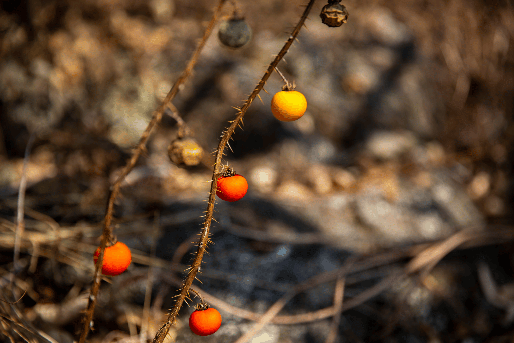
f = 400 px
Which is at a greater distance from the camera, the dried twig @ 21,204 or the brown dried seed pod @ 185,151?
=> the dried twig
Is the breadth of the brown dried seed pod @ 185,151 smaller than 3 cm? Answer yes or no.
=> yes
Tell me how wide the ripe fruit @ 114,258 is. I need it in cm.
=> approximately 1.3 cm
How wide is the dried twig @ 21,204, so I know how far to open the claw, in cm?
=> approximately 0.3 cm
